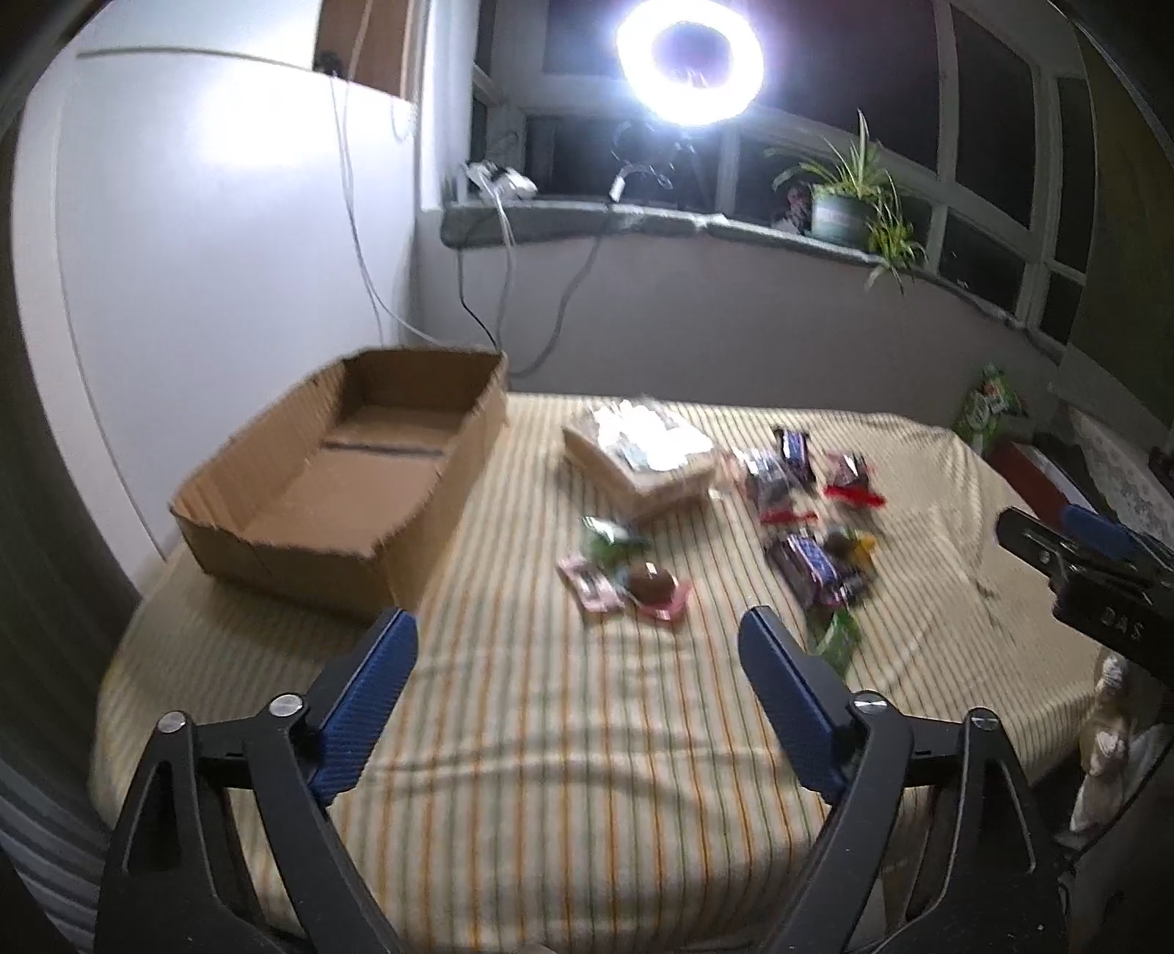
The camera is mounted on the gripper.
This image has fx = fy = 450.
If the arms must not cross, with one working from the image's left and the other from its right, which object goes to the left arm, the green snack packet at column 609, row 544 or the potted plant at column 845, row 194?
Answer: The green snack packet.
Does a tool sliding straight from the potted plant to the green snack packet at column 609, row 544 move toward the image's right edge?
Answer: No.
Is it true that the cardboard box at column 336, row 498 is anywhere but the left half of the image?
Answer: No.
